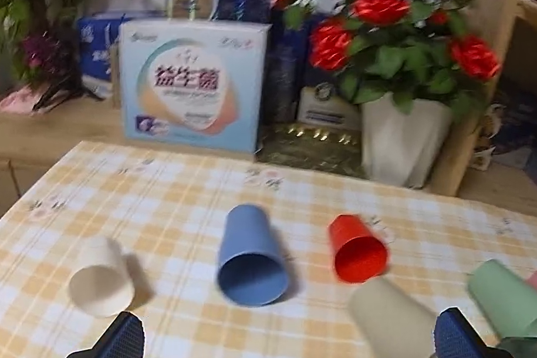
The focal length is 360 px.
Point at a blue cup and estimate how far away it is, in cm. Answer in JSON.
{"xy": [252, 264], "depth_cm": 39.1}
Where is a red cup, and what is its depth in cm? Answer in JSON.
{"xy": [359, 254], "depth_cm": 42.6}
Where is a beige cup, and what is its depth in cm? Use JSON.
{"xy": [101, 289], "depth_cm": 33.0}
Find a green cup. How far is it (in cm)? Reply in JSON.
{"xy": [516, 310], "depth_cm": 32.1}
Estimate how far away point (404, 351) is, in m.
0.276
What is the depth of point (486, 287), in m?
0.368
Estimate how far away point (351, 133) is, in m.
0.804
